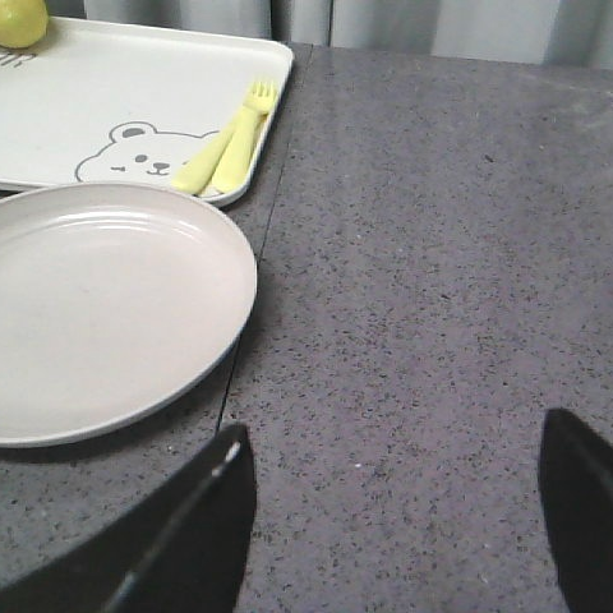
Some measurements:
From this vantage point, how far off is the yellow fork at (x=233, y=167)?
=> Estimated at 18.5 inches.
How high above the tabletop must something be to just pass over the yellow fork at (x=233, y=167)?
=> Its top is 0.6 inches up.
